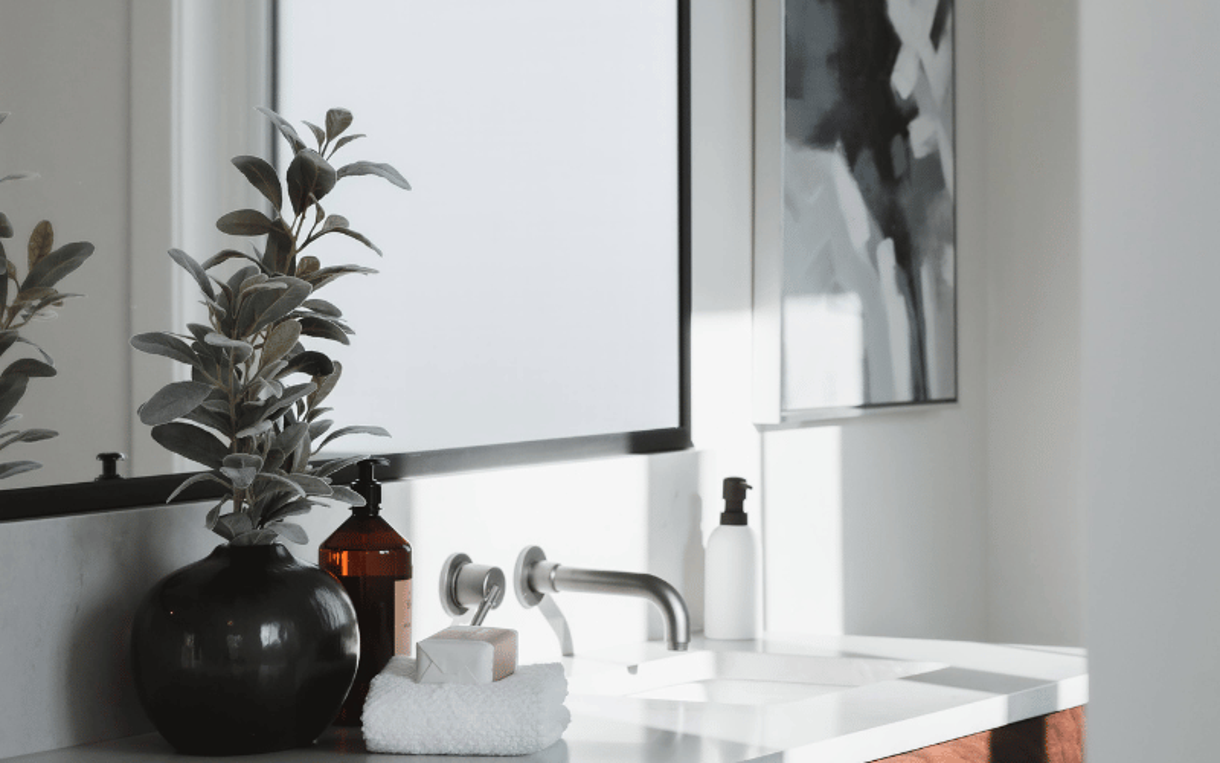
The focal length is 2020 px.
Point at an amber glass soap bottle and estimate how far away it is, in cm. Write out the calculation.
Location: (372, 586)
Edge pixels: (357, 724), (366, 461)
Size in the image = √((366 − 357)² + (724 − 461)²) = 263 px
True size ≈ 21.0 cm
Depth = focal length × true size / size in the image = 2020 × 21.0 / 263 = 161.3 cm
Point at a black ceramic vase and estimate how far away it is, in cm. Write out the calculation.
Location: (244, 652)
Edge pixels: (138, 682), (354, 618)
Size in the image = √((354 − 138)² + (682 − 618)²) = 225 px
True size ≈ 16.3 cm
Depth = focal length × true size / size in the image = 2020 × 16.3 / 225 = 146.3 cm
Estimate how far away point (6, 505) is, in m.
1.472
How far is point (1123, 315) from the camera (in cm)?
93.9
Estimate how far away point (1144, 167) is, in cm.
93.2
